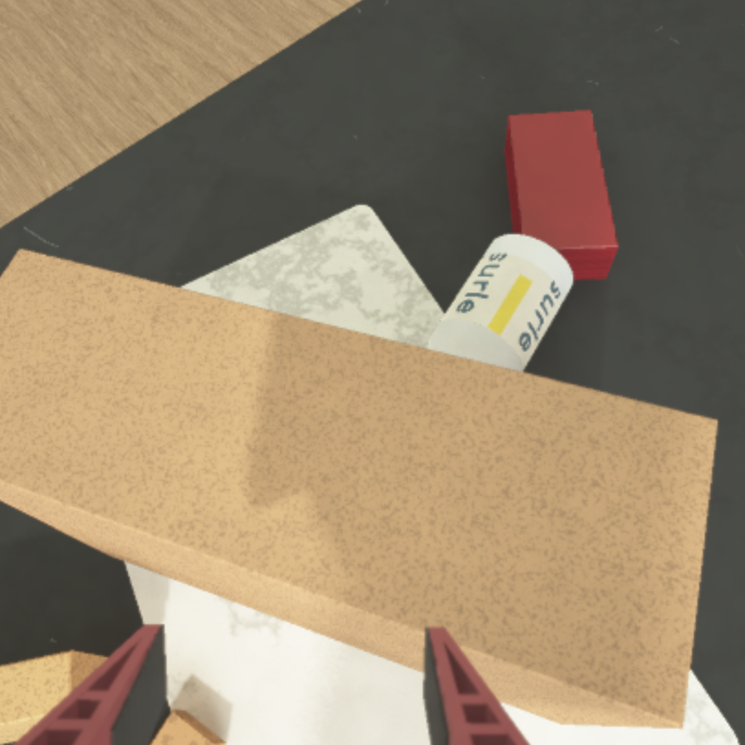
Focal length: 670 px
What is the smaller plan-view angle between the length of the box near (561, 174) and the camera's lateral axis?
Approximately 89°.
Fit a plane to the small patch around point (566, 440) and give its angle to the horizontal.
Approximately 0°.
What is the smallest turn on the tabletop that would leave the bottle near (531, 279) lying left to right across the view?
Approximately 58°.
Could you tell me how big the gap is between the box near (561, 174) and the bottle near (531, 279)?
Approximately 0.5 cm.
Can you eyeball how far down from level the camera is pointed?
Approximately 63°.
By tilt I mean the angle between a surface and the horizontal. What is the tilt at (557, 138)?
Approximately 0°.
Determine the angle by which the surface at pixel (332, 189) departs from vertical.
Approximately 90°.
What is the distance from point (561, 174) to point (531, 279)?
Approximately 9.5 cm.
